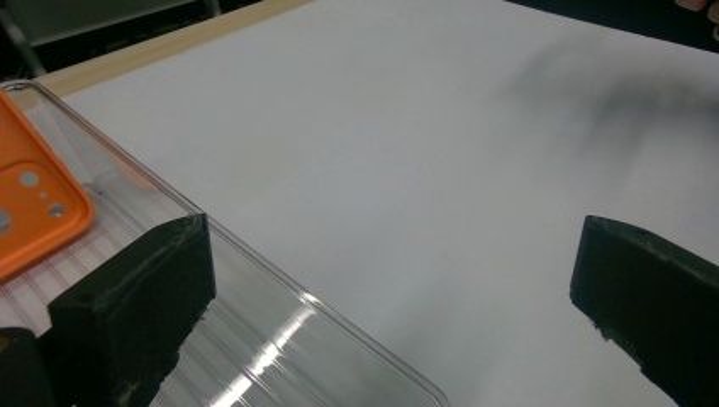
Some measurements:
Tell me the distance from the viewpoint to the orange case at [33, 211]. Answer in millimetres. 196 millimetres.
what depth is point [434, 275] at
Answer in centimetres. 21 centimetres.
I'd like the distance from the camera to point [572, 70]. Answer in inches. 15 inches.
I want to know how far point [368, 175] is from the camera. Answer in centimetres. 26 centimetres.
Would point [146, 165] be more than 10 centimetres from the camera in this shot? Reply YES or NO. YES.
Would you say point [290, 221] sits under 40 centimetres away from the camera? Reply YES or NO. YES.
